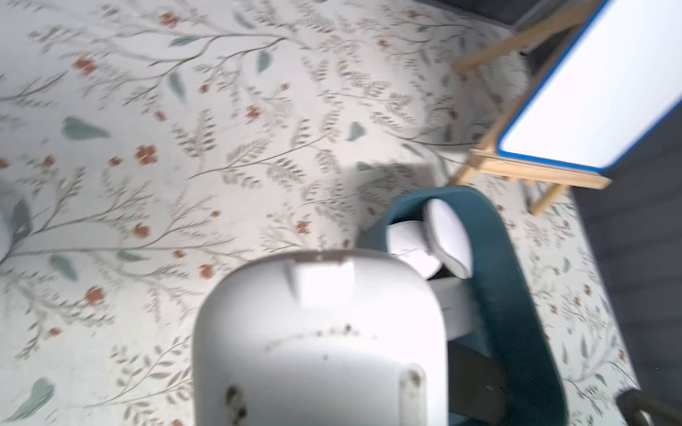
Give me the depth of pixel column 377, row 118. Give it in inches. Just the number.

17.7

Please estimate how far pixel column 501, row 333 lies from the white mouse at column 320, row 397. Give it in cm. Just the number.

38.6

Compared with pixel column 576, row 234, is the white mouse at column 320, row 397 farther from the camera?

Nope

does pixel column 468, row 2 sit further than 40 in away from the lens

Nope

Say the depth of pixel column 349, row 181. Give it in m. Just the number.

0.396

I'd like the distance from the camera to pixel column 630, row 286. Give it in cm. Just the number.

61.1

